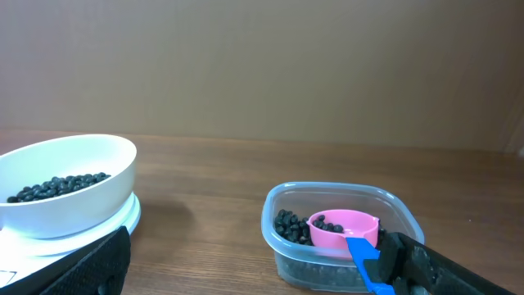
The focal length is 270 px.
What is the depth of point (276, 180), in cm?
47.7
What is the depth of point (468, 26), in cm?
51.5
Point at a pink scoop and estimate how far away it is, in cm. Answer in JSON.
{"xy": [359, 224], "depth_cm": 31.3}
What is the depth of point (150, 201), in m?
0.415
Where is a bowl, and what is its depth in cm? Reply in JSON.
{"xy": [53, 217], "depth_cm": 26.1}
